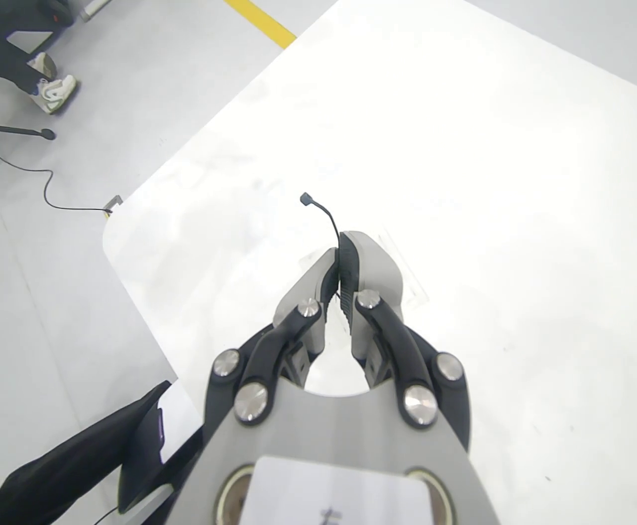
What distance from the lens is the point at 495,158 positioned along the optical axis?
0.811 ft

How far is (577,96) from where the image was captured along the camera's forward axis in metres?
0.245

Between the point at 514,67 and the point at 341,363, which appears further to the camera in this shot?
the point at 514,67

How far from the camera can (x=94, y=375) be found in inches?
40.43

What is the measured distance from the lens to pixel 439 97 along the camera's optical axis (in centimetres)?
27.6

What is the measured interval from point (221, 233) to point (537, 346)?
360mm

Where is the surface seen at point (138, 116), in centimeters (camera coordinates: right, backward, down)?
(-120.6, -134.6, -78.5)

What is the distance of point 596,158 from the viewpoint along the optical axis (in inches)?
8.98

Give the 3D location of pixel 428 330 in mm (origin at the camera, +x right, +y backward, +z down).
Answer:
(92, -222, 85)

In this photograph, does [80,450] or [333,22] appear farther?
[80,450]

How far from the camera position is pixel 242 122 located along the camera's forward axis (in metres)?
0.322

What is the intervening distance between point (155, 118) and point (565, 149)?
183.0 centimetres

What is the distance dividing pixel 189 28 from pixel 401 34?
1883 millimetres

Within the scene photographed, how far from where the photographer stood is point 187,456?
1.796 ft

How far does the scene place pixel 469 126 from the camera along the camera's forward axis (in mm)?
261

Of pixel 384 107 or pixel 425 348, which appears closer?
pixel 425 348

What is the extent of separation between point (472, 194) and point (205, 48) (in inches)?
73.72

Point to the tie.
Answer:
[306,199]
